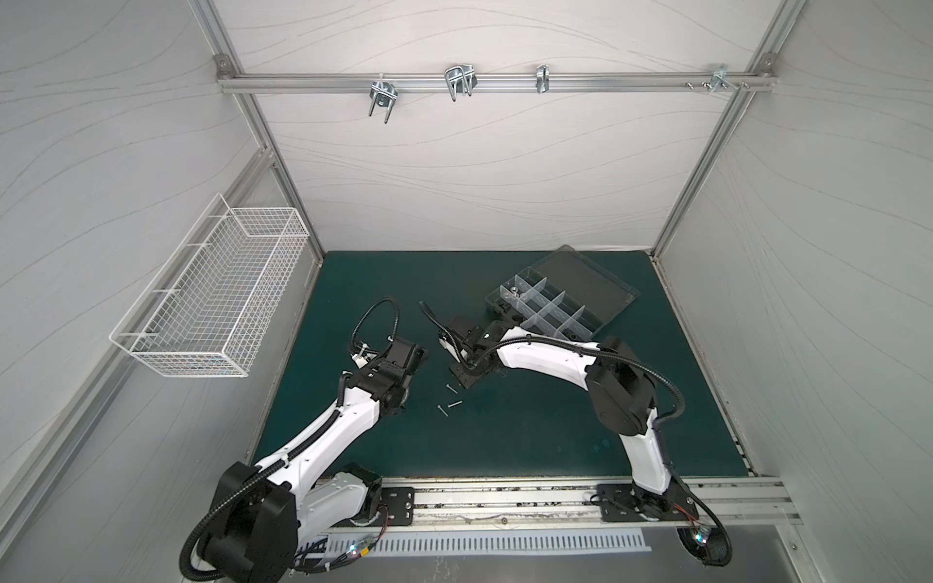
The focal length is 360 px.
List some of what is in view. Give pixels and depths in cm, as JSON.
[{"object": "white wire basket", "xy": [211, 311], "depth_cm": 69.7}, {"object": "horizontal aluminium top rail", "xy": [444, 82], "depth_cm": 69.1}, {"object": "small metal bracket", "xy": [543, 84], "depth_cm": 80.3}, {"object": "right metal bracket with bolts", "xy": [720, 78], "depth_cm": 78.6}]
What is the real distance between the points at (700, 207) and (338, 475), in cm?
116.0
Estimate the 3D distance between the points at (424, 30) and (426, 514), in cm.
103.6
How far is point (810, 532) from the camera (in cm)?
72.5
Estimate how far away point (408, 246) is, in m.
1.275
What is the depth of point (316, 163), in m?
1.011
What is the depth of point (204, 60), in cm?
76.3
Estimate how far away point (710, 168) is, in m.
1.012
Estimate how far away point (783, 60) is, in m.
0.781
